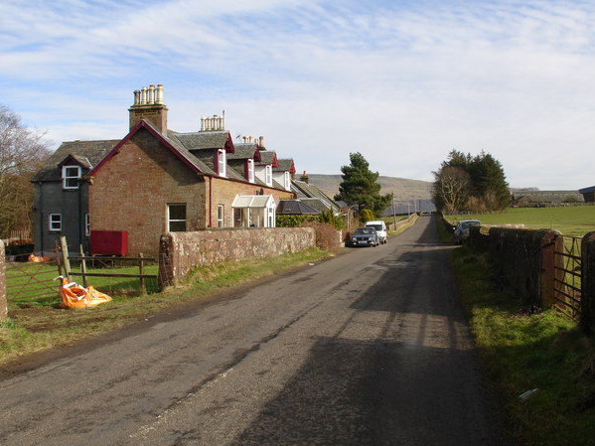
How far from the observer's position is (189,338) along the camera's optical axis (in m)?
8.75

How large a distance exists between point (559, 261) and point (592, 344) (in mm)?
3515

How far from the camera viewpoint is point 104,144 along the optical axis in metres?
34.9

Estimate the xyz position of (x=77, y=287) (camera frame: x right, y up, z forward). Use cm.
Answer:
(-569, -167, 1322)

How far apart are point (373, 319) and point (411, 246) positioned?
92.0ft

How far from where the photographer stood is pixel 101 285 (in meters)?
17.8

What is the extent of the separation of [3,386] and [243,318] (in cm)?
489

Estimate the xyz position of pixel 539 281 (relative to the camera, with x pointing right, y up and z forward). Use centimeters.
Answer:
(467, -113, 980)

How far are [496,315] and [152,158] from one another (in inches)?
857

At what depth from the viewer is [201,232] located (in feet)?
54.5

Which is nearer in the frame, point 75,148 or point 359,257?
point 359,257

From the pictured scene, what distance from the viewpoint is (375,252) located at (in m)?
31.5

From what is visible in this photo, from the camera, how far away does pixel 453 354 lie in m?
7.58

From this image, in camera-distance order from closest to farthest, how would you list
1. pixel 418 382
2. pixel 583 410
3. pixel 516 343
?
pixel 583 410 → pixel 418 382 → pixel 516 343

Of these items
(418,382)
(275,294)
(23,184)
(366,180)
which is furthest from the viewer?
(366,180)

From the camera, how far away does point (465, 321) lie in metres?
10.0

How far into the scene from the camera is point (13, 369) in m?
7.07

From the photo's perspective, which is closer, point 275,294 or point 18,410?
point 18,410

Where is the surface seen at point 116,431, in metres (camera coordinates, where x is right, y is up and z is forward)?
(-1.70, -1.96, 4.78)

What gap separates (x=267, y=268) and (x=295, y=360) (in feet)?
41.8

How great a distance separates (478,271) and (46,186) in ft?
91.2

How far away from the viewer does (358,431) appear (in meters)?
4.75

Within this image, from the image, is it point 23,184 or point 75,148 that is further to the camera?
point 23,184
